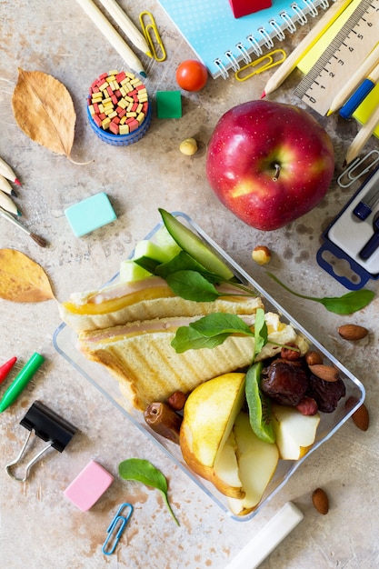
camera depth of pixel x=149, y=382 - 0.599 m.
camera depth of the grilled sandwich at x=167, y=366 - 0.597 m.
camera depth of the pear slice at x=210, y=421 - 0.567 m.
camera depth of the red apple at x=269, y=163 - 0.582 m.
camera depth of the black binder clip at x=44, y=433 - 0.649 m.
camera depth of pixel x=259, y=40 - 0.642 m.
